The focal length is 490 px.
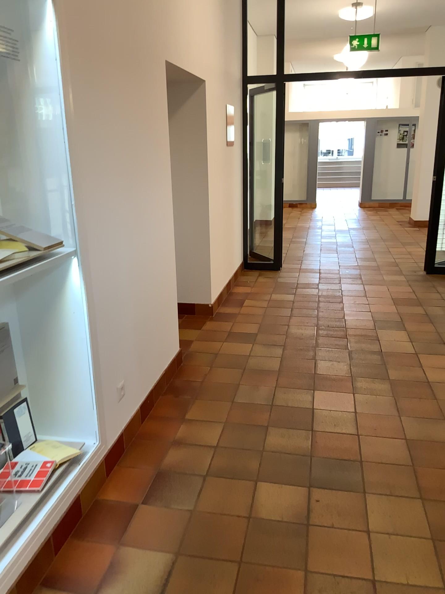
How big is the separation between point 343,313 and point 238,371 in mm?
1598

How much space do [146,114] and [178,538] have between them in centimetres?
221

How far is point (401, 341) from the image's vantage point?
4086 millimetres

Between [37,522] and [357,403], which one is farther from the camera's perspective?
[357,403]

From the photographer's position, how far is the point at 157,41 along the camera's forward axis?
3.01 meters

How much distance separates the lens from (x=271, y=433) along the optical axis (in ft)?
9.18

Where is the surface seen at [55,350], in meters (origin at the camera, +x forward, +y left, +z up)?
(2.37, 0.80, -0.29)

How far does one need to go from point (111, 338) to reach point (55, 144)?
0.99 m

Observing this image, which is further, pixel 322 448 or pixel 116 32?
pixel 322 448

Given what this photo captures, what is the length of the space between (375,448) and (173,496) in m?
1.10

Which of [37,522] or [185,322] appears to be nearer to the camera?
[37,522]

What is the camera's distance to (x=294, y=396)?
3.20 metres

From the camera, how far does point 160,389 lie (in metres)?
3.31

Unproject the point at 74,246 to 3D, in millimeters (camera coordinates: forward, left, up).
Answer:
(2164, 645, 195)

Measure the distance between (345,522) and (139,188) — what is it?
199cm

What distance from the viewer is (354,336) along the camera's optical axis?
418 cm

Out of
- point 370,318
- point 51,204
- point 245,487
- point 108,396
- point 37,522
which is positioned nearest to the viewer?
point 37,522

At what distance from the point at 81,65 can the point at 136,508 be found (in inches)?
76.6

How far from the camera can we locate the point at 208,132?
4.47 meters

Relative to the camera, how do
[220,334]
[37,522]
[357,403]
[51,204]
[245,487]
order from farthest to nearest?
1. [220,334]
2. [357,403]
3. [245,487]
4. [51,204]
5. [37,522]

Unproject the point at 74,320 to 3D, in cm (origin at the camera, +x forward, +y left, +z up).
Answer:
(227, 68, -14)

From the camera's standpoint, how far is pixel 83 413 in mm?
2396

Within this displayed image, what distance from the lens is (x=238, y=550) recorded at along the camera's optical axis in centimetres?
199
